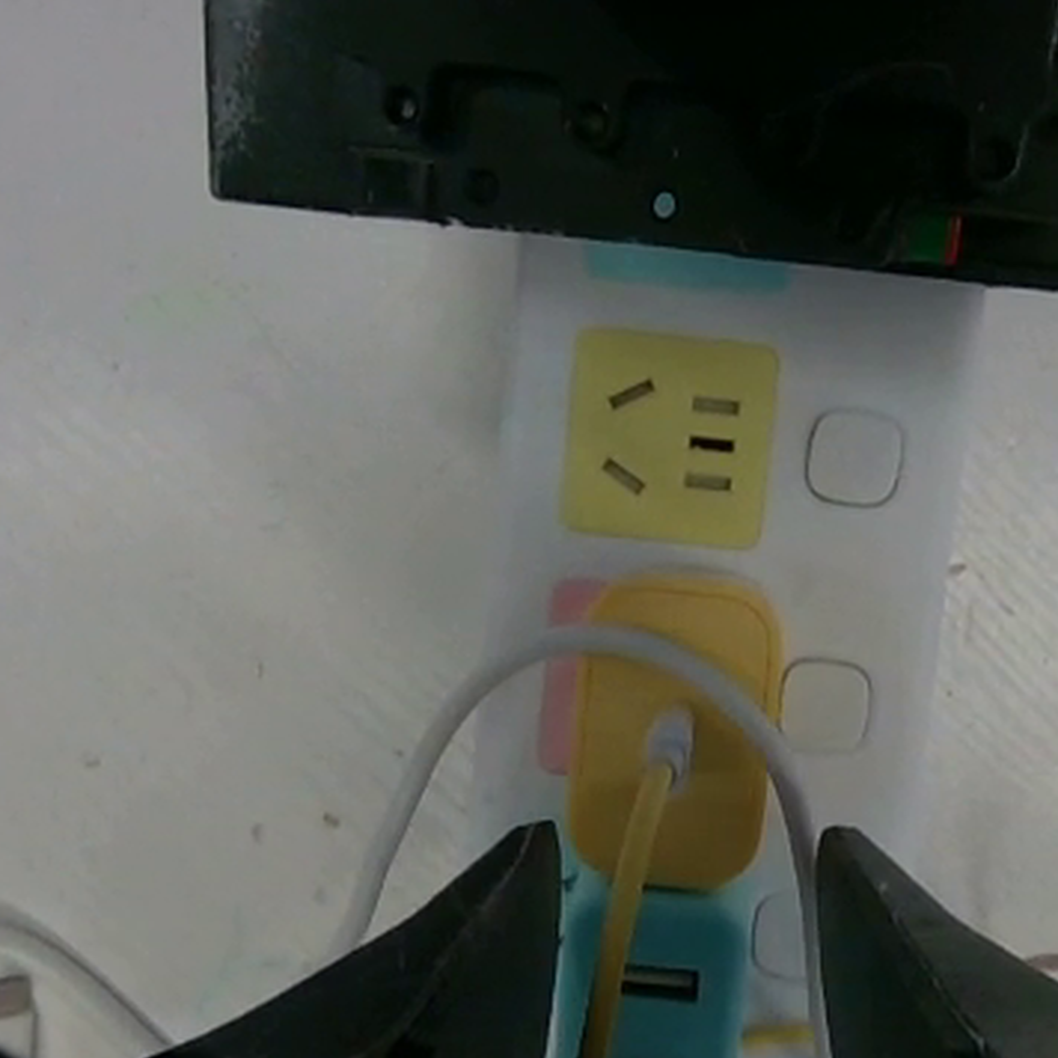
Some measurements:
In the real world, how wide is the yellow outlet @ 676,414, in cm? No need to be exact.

Around 3 cm across.

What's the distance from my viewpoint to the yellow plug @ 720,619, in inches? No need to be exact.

That's 8 in.

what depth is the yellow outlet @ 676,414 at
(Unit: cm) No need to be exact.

Around 19 cm.

